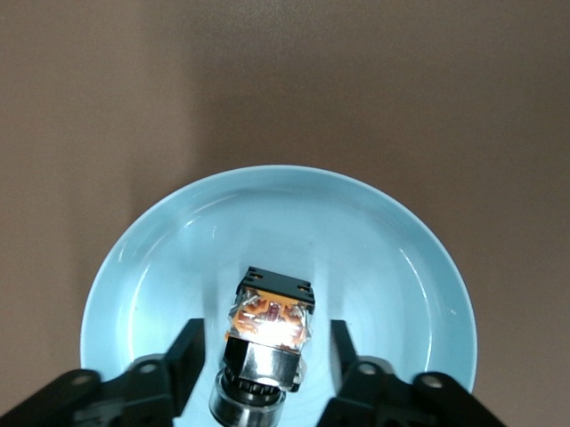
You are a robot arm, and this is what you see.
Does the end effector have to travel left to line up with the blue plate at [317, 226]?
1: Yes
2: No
2

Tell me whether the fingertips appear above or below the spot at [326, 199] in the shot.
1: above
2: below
2

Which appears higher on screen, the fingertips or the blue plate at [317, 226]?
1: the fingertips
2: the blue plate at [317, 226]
2

